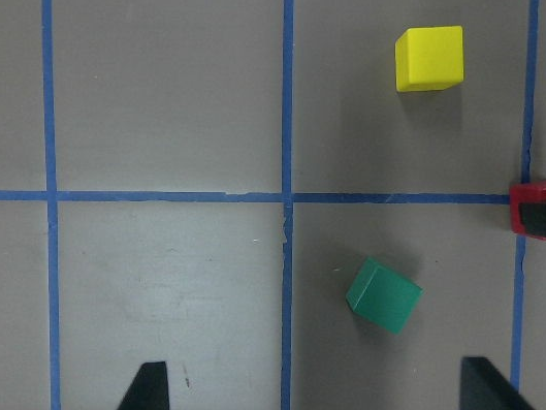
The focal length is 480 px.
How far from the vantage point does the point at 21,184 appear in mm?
484

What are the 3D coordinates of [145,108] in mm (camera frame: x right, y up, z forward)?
(-128, 96, 478)

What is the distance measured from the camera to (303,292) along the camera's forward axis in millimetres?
494

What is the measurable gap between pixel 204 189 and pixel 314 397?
0.803 feet

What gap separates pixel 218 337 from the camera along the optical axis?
498 mm

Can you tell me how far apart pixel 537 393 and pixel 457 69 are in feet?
1.142

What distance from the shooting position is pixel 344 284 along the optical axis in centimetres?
49.4

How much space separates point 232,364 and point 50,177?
267 millimetres

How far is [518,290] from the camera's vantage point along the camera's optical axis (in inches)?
19.49

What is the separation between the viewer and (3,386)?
502 millimetres

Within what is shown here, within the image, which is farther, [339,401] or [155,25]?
[339,401]

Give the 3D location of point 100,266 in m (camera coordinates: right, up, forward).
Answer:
(-0.176, -0.063, 0.491)

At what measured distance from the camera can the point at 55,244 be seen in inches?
19.26

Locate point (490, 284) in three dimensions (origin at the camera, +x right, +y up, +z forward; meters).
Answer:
(0.224, -0.082, 0.495)

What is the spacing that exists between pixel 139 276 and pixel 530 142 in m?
0.419

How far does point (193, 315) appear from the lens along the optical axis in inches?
19.52

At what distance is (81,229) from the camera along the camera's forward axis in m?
0.488

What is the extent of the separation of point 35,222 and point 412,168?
38.6 centimetres

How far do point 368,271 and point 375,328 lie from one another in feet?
0.255
